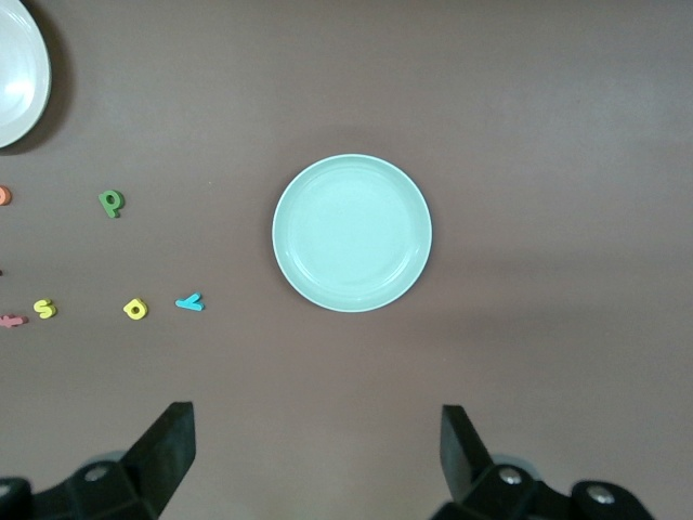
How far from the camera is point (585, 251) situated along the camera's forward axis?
559 millimetres

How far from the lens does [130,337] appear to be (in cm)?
57.2

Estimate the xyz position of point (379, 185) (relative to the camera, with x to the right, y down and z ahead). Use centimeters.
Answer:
(3.8, -9.6, 53.0)

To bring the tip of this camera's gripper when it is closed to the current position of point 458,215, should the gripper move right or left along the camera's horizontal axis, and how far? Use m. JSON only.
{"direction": "right", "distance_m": 0.153}

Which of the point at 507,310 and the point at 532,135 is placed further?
the point at 507,310

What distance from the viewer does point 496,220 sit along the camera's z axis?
548mm

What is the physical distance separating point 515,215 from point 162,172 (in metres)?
0.456

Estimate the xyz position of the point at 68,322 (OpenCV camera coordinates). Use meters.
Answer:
(-0.382, 0.083, 0.566)

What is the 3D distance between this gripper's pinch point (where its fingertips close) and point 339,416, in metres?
0.468

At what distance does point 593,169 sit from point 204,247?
515 mm

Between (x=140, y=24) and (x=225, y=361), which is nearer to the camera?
(x=140, y=24)

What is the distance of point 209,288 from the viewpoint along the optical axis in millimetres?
560

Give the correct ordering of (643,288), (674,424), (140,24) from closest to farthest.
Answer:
(140,24), (643,288), (674,424)

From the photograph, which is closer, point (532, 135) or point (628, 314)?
point (532, 135)

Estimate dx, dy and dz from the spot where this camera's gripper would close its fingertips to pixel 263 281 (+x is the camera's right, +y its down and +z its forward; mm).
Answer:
(-103, -34, 395)

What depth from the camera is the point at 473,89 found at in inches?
20.21

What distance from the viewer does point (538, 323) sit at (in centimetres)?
57.8

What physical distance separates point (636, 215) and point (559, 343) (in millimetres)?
200

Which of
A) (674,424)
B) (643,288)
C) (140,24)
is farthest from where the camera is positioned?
(674,424)

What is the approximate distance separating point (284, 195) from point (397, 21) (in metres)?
0.248

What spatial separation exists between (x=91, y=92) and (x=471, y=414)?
659 millimetres

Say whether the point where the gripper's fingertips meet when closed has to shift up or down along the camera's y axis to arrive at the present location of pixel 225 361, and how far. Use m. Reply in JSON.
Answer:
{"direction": "down", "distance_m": 0.079}

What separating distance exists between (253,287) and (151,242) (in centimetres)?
14.5

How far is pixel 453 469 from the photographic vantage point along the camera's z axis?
0.131 metres

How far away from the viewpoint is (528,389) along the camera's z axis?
0.599 m

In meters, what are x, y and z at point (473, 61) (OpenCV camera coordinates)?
(0.152, -0.244, 0.507)

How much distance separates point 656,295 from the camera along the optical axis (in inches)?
22.55
